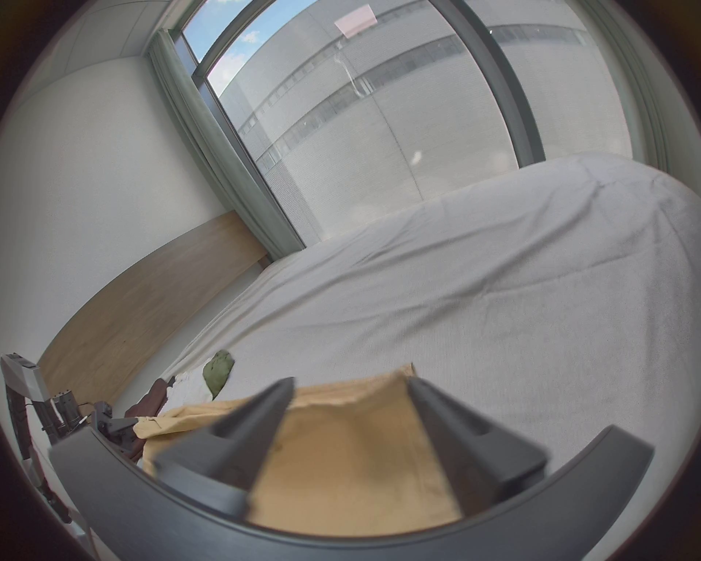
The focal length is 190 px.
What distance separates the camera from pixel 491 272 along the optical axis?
0.727 feet

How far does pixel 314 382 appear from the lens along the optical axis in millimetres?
229

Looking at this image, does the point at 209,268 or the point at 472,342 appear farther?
the point at 209,268

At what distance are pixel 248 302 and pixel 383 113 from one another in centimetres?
106.2

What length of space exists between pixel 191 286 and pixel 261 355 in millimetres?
809

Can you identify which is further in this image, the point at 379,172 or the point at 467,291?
the point at 379,172

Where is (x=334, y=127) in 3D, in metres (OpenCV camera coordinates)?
(-0.082, -0.803, 0.822)

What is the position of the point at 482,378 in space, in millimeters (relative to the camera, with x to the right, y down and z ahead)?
(116, 84, 133)

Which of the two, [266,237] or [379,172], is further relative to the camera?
[266,237]

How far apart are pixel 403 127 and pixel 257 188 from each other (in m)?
0.878

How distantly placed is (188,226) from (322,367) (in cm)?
124.6

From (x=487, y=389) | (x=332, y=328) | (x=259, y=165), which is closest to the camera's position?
(x=487, y=389)

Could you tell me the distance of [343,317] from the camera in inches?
12.61

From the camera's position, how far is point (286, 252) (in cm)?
121.0

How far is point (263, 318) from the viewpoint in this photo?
49.3 centimetres

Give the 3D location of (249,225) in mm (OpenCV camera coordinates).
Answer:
(-665, -373, 1142)

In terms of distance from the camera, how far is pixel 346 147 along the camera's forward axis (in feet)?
2.849

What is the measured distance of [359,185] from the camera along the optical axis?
959 millimetres

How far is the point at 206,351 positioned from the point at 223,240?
30.15 inches

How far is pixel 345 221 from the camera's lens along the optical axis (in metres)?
1.105

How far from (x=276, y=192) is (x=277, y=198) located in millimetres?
38

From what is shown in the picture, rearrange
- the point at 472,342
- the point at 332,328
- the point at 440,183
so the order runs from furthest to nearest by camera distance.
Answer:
1. the point at 440,183
2. the point at 332,328
3. the point at 472,342

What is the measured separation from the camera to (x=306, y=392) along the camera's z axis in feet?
0.685
